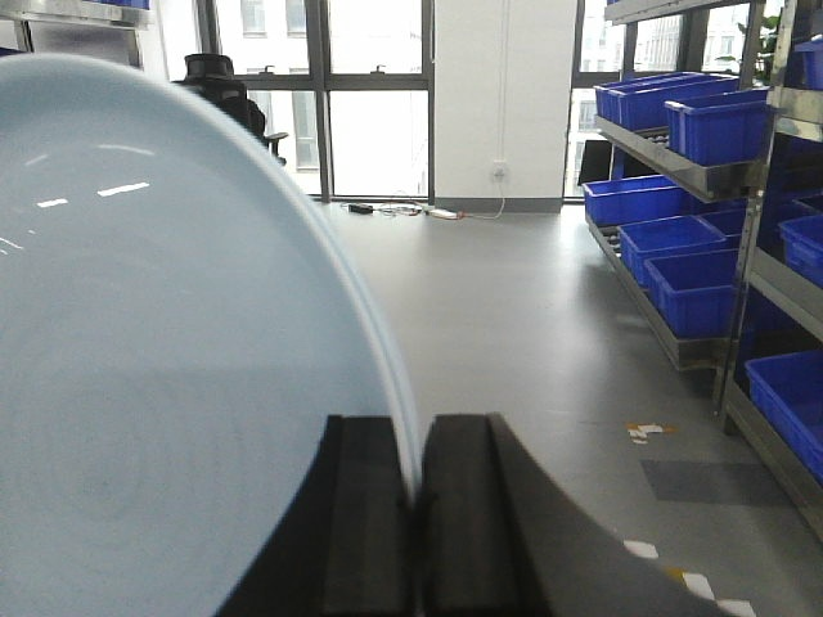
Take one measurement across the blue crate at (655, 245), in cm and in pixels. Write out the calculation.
True size ≈ 37.2 cm
Opposite edges: (624, 261), (703, 221)
Size in the image = sqrt((703 - 624)^2 + (261 - 221)^2) = 89 px
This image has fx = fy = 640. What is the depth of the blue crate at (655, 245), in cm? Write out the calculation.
Distance from the camera = focal length * true size / size in the image = 640 * 37.2 / 89 = 267.5 cm
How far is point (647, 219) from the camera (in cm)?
334.7
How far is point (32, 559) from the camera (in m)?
0.15
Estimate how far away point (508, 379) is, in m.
2.25
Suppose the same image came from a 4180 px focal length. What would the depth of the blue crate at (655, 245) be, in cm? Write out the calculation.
Distance from the camera = focal length * true size / size in the image = 4180 * 37.2 / 89 = 1747.1 cm
